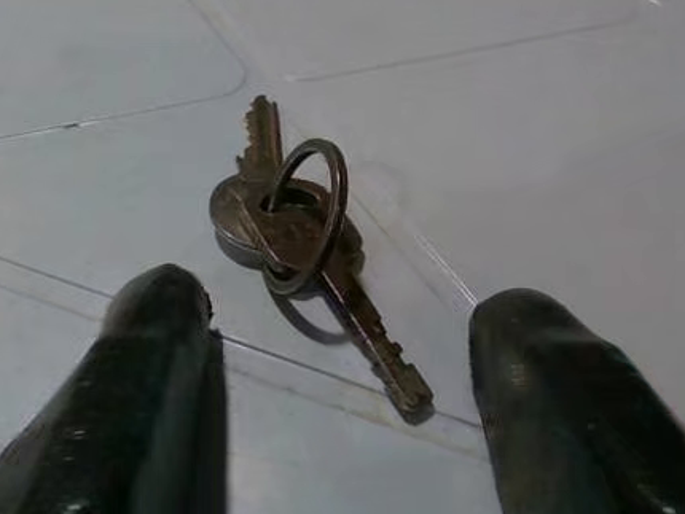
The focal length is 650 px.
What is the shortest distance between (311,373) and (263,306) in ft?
0.050

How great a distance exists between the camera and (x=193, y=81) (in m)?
0.150

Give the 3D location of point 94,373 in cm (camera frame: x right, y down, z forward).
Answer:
(-3.0, 1.4, 7.4)

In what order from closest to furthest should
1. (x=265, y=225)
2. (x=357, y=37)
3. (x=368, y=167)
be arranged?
(x=265, y=225)
(x=368, y=167)
(x=357, y=37)

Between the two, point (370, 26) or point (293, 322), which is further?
point (370, 26)

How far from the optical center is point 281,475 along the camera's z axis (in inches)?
3.58

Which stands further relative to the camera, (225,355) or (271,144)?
(271,144)

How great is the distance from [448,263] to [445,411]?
0.100ft

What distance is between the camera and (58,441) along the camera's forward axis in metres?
0.060

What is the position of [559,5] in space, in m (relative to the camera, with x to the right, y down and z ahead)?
(0.060, -0.069, 0.184)

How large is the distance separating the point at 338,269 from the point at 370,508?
0.039m

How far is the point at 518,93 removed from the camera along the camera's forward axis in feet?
0.508

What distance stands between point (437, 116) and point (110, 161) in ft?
0.235

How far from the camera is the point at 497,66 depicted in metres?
0.162

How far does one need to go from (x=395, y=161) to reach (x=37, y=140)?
76 mm

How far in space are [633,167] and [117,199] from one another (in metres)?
0.106

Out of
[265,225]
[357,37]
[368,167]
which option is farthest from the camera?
[357,37]

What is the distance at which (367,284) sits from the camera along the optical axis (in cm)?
11.4

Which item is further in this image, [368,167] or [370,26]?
[370,26]

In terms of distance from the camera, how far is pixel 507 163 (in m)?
0.138

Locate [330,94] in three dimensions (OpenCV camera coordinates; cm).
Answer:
(-0.3, -3.7, 15.0)

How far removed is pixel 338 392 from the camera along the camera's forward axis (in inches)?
3.88

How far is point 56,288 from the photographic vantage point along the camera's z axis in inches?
4.21
